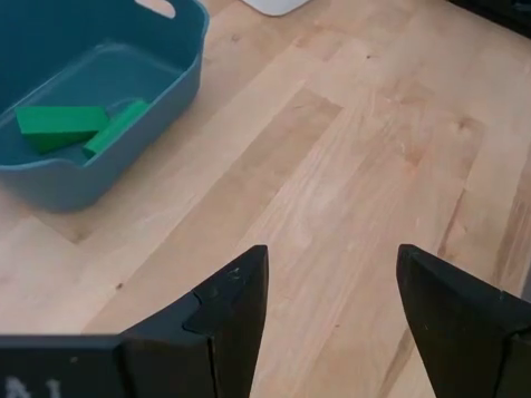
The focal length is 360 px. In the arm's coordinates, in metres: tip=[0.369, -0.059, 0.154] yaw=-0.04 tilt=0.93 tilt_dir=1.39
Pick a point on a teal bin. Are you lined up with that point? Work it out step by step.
Teal bin: at (32, 51)
Spot straight below the gripper: (268, 356)
Error right in the image: about -0.214 m
Error up in the image: about 0.225 m
Image right, in the arm's axes = (cos(yaw), sin(yaw)) = (cos(-0.04), sin(-0.04)) = (0.999, -0.040)
Image up, in the arm's axes = (-sin(yaw), cos(yaw)) = (0.040, 0.999)
Move = error right * image right + error up * image up = -0.214 * (0.999, -0.040) + 0.225 * (0.040, 0.999) = (-0.205, 0.233) m
Target = tip + move = (0.369, -0.059) + (-0.205, 0.233) = (0.164, 0.174) m
Distance to move = sqrt((-0.205)^2 + 0.233^2) = 0.310 m
Lined up (within 0.02 m)? 0.310 >= 0.02, so no
